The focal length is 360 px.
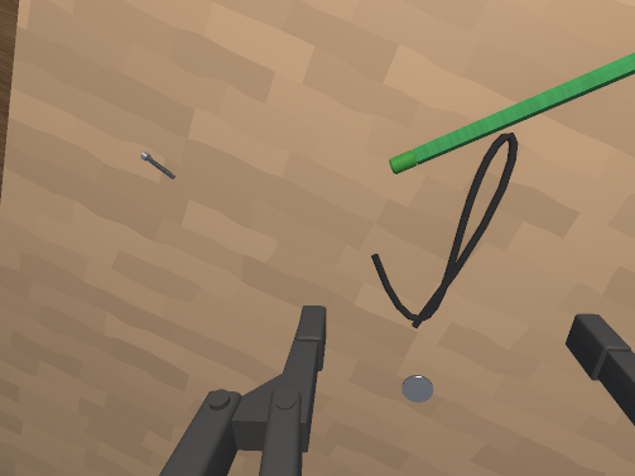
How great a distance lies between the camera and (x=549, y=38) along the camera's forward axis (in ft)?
0.517

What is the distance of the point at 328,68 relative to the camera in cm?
18.3

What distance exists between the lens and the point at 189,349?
257 millimetres

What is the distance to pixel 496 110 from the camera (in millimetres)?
171

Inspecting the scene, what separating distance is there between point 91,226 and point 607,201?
0.984 ft

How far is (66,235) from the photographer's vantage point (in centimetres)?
24.9

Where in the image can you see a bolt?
(157, 164)

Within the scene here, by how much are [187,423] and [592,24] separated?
0.346 metres

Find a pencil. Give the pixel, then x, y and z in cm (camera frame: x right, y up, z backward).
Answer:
[527,109], at (9.8, 6.0, -16.1)

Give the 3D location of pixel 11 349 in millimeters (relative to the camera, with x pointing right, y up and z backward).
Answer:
(-230, -84, -293)

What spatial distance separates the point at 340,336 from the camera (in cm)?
22.9

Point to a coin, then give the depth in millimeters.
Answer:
(417, 388), 226 millimeters

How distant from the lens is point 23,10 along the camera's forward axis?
20.9 cm

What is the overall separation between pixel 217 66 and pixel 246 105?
2.4 cm

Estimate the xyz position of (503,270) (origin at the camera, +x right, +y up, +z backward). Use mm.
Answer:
(104, -18, -194)

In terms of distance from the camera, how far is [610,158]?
0.545ft

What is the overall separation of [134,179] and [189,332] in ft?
0.346
